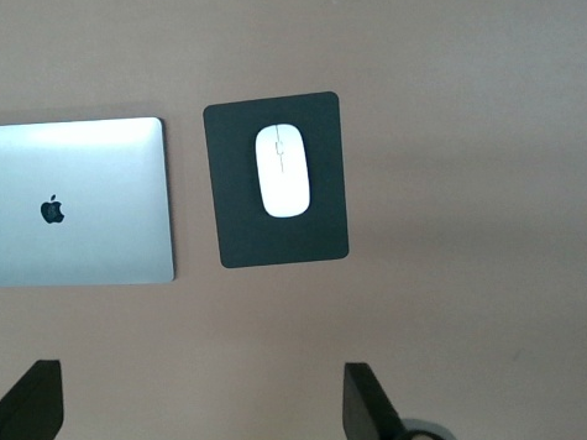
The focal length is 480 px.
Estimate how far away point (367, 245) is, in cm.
60.9
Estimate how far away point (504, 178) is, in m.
0.582
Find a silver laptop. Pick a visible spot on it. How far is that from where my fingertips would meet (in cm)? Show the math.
Where the fingertips would meet: pixel (202, 387), depth ≈ 16.4 cm
Silver laptop: pixel (48, 204), depth ≈ 61.5 cm
Forward = object depth − fingertip depth = 61.5 − 16.4 = 45.1 cm
Right of the fingertips ≈ -22.6 cm
Down from the fingertips ≈ -6.5 cm
Straight-line distance = √(forward² + right² + down²) = √(45.1² + (-22.6)² + (-6.5)²) = 50.9 cm
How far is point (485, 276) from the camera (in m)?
0.608
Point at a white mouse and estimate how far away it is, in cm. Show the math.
Position in the image: (282, 165)
Opposite edges: (276, 125), (289, 216)
Size in the image = √((289 − 276)² + (216 − 125)²) = 92 px
True size ≈ 11.1 cm
Depth = focal length × true size / size in the image = 480 × 11.1 / 92 = 57.9 cm
